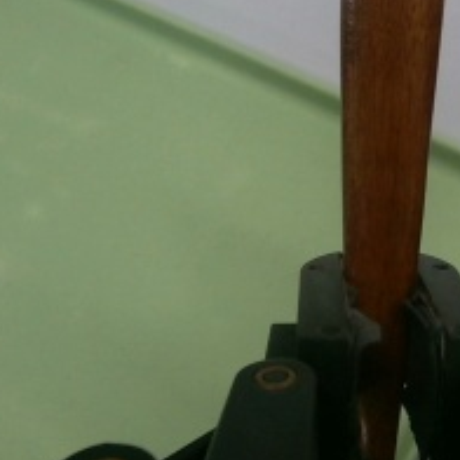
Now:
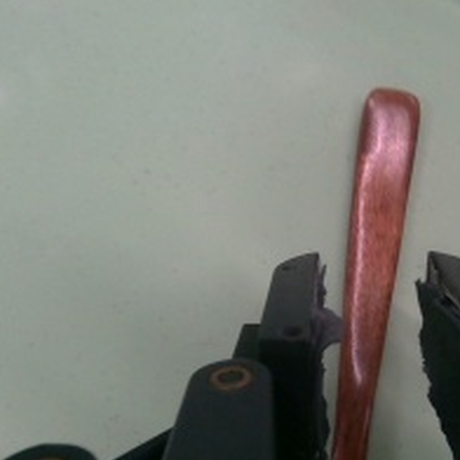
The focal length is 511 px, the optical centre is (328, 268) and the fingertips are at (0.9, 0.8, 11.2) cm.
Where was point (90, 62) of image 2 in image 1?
[95, 183]
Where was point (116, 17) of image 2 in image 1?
[111, 151]
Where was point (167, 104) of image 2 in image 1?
[149, 207]
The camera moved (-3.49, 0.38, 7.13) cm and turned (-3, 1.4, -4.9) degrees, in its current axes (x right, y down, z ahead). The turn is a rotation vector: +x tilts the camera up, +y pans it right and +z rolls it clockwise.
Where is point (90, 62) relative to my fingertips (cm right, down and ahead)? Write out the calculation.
Same point in image 1: (95, 183)
Lens distortion: small
Corrected for the turn = (95, 183) rotated by (3, -1.4, 4.9) degrees = (87, 133)
Disparity in y = 133 − 62 = 71 px
Pixels from centre = 133 − 268 = -135 px
Depth = (focal length × move down − pixels from centre × move ahead) ÷ disparity = (511 × 0.38 − (-135) × 7.13) ÷ 71 = (194.18 − (-962.55)) ÷ 71 = 1156.73 ÷ 71 = 16.3 cm
Right of the camera ≈ -7.7 cm
Down from the camera ≈ -6.7 cm
Offset = (right, down, depth) − fingertips = (-7.7, -6.7, 16.3) − (0.9, 0.8, 11.2) = (-8.6, -7.5, 5.1) cm
If I closed now, would that point be between the fingertips? no
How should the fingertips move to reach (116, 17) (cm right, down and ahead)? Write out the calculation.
Same point in image 1: (111, 151)
Lens distortion: small
Corrected for the turn = (111, 151) rotated by (3, -1.4, 4.9) degrees = (105, 102)
Disparity in y = 102 − 17 = 85 px
Pixels from centre = 102 − 268 = -166 px
Depth = (focal length × move down − pixels from centre × move ahead) ÷ disparity = (511 × 0.38 − (-166) × 7.13) ÷ 85 = (194.18 − (-1183.58)) ÷ 85 = 1377.76 ÷ 85 = 16.2 cm
Right of the camera ≈ -6.8 cm
Down from the camera ≈ -8.0 cm
Offset = (right, down, depth) − fingertips = (-6.8, -8.0, 16.2) − (0.9, 0.8, 11.2) = (-7.7, -8.8, 5.0) cm
If I closed now, would that point be between the fingertips? no
